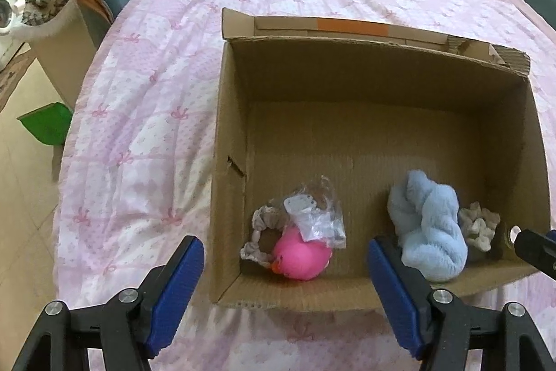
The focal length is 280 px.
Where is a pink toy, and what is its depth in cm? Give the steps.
Location: (304, 258)
Opposite edges: (287, 278), (309, 240)
Span in pixels = √((309 − 287)² + (278 − 240)²) = 44 px
Physical span ≈ 3.4 cm
Depth = focal length × physical span ÷ span in pixels = 280 × 3.4 ÷ 44 = 21.6 cm
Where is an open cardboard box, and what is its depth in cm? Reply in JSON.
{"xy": [227, 138], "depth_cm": 19.2}
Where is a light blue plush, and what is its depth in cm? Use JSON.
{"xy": [429, 224], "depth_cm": 19.9}
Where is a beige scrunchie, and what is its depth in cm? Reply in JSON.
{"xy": [263, 224], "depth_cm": 25.1}
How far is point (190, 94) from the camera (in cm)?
34.5
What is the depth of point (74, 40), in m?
0.501
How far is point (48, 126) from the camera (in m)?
0.774
